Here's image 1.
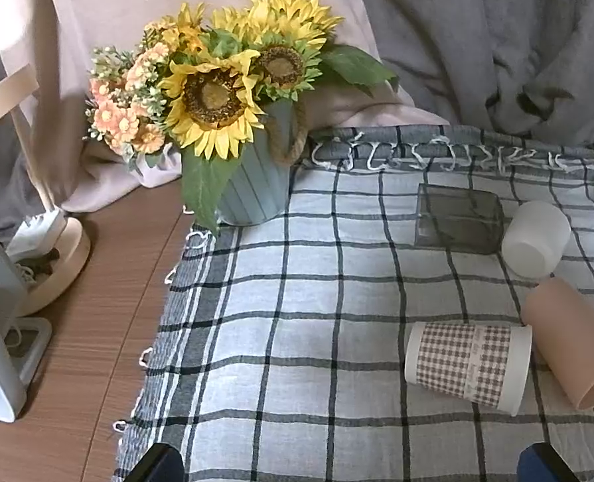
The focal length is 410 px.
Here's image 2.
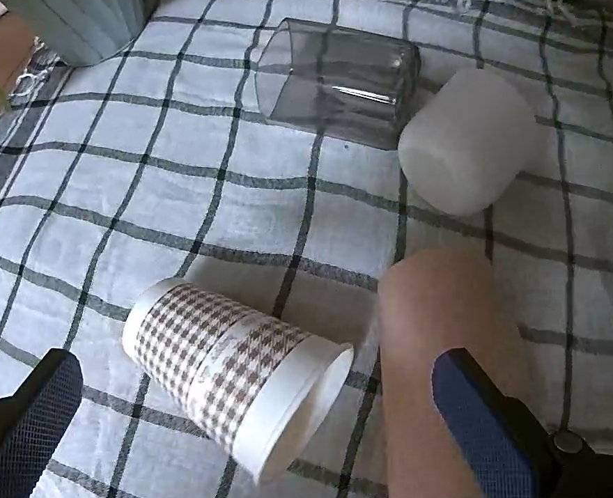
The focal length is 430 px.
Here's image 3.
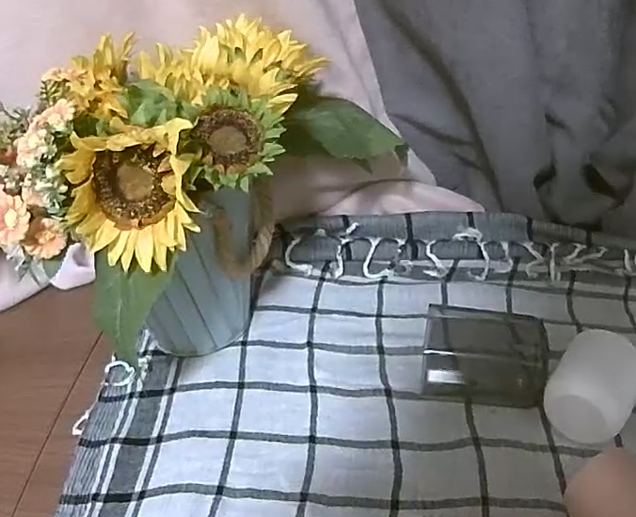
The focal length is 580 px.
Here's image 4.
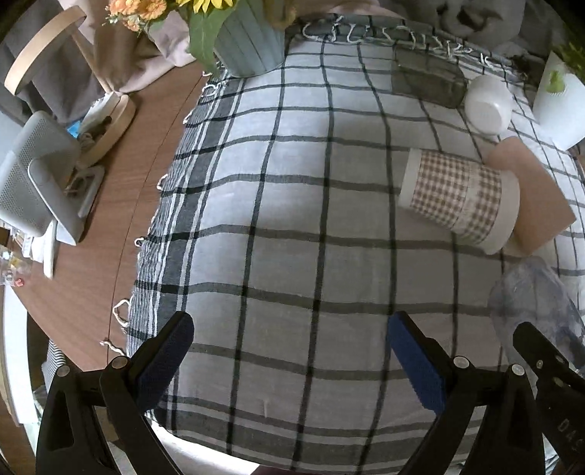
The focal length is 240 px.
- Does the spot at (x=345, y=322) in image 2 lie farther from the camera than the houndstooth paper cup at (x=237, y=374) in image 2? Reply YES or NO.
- YES
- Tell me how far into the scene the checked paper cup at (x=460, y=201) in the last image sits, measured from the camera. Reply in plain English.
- Its depth is about 135 mm.
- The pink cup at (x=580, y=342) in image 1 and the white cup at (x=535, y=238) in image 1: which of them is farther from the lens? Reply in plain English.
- Farther: the white cup
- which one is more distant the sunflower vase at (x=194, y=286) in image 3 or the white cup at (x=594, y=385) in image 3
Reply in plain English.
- My answer is the sunflower vase.
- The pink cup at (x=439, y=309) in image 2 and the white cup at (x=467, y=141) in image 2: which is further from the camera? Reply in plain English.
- The more distant is the white cup.
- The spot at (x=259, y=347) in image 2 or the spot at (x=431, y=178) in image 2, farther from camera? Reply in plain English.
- the spot at (x=431, y=178) in image 2
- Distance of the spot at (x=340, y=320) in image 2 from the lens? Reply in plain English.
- Around 229 mm.
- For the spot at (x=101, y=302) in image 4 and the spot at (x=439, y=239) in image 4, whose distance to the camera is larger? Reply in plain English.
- My answer is the spot at (x=101, y=302) in image 4.
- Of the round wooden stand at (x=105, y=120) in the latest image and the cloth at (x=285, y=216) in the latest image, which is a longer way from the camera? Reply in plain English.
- The round wooden stand is further.
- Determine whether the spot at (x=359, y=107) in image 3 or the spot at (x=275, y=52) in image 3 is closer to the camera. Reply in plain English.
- The spot at (x=275, y=52) in image 3 is closer.
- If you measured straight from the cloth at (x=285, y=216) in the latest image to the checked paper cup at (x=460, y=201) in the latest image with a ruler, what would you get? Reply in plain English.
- roughly 143 mm
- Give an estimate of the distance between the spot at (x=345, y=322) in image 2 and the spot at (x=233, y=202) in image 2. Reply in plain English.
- Looks like 102 mm.
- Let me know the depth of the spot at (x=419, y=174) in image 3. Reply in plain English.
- It's roughly 615 mm from the lens.
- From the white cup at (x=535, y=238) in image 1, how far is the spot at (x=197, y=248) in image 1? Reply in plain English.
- 383 mm or so.
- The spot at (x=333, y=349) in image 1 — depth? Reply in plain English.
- Roughly 354 mm.
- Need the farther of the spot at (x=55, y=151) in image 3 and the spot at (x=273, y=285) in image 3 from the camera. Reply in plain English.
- My answer is the spot at (x=273, y=285) in image 3.
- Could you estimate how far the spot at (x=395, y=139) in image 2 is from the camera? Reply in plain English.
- Its depth is about 259 mm.
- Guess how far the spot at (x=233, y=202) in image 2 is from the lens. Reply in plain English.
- Roughly 264 mm from the viewpoint.
